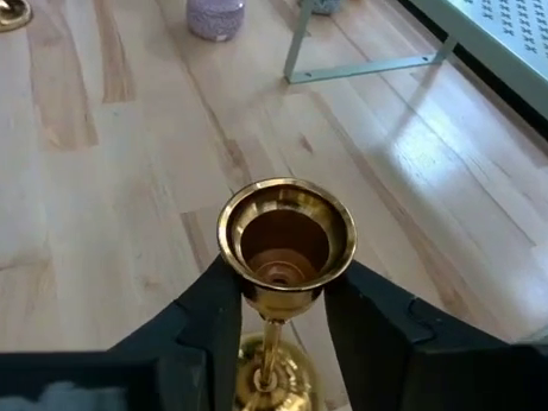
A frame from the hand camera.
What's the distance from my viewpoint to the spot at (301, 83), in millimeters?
398 mm
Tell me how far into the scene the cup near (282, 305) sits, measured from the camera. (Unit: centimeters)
9.4 cm
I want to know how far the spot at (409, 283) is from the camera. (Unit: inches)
11.2 in
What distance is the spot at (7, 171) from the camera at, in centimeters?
26.5 cm
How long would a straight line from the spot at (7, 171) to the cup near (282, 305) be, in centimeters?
26.2 cm
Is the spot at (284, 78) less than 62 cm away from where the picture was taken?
yes
